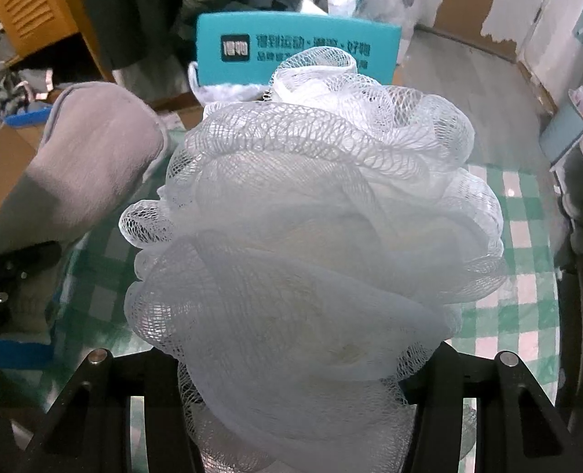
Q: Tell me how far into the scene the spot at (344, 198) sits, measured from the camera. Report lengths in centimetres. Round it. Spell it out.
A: Eight centimetres.
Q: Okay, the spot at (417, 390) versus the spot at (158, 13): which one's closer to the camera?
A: The spot at (417, 390).
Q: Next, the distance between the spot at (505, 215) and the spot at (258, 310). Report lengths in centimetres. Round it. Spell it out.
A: Thirty-five centimetres.
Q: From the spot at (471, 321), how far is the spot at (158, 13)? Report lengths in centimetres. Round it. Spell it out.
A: Seventy-two centimetres.
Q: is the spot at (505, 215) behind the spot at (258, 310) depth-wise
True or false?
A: True.
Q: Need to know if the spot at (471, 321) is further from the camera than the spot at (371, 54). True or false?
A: False.
